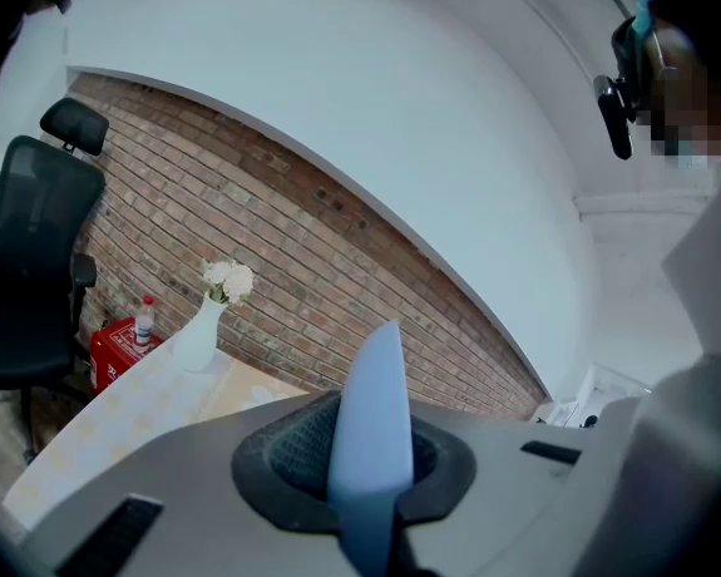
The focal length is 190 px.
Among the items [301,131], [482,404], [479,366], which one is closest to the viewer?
[301,131]

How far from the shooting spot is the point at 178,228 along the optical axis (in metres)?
0.532

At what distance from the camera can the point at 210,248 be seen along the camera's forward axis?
1.916ft

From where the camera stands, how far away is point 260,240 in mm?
638

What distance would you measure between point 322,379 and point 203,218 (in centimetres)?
82.8

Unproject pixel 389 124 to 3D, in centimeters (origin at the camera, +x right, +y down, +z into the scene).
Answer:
(11.4, -60.5, 58.2)

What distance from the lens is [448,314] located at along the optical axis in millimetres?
941

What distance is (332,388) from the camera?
806 millimetres

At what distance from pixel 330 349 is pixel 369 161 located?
2.423 ft

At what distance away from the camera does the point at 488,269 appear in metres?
0.816

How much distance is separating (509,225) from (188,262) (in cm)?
146.4

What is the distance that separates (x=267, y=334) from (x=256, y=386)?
24.8 centimetres

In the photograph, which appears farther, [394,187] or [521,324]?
[521,324]

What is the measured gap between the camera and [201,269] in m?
0.583

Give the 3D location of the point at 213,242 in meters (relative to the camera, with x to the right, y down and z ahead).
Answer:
(-0.542, -0.179, 0.586)

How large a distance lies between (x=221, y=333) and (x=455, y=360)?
47.70 inches

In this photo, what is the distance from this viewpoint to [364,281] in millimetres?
779

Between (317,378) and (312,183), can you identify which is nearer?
(312,183)

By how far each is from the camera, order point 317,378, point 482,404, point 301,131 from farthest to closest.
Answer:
point 482,404
point 317,378
point 301,131

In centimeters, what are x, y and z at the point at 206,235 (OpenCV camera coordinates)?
(-57.1, -20.8, 57.2)

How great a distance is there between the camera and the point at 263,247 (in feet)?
2.120

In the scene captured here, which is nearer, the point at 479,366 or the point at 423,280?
the point at 423,280

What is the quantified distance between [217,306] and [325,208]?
517 millimetres
